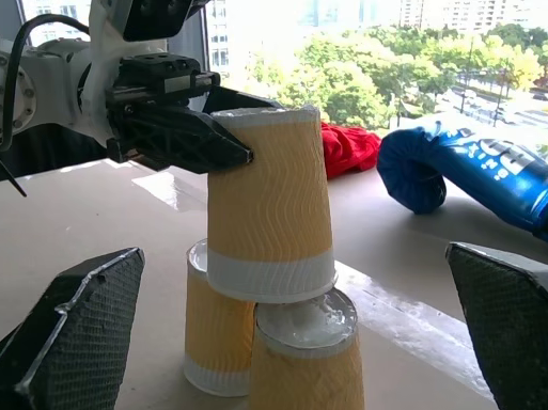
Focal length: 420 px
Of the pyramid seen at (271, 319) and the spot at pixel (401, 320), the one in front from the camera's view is the pyramid seen at (271, 319).
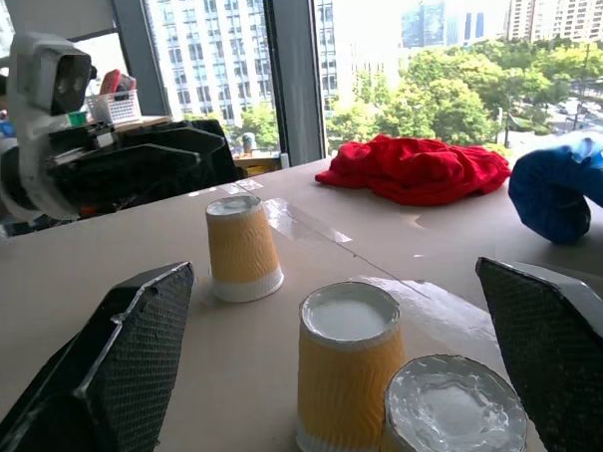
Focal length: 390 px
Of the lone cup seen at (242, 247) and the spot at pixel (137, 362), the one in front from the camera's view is the spot at pixel (137, 362).
